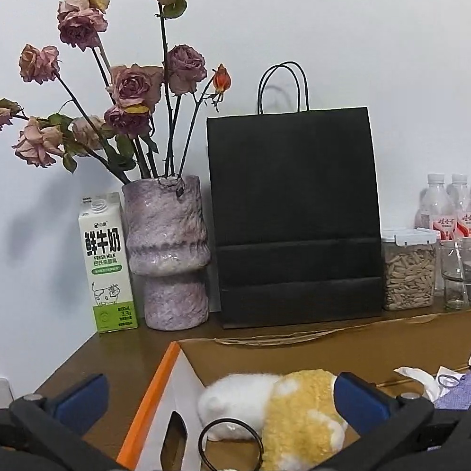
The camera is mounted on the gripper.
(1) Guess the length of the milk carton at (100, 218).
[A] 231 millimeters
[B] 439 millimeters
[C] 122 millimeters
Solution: A
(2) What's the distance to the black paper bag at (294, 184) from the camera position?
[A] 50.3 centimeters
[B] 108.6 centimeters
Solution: A
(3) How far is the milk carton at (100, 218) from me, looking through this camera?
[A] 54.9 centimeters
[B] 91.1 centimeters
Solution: A
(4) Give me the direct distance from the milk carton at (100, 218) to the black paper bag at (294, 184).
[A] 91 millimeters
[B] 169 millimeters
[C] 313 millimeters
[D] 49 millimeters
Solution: C
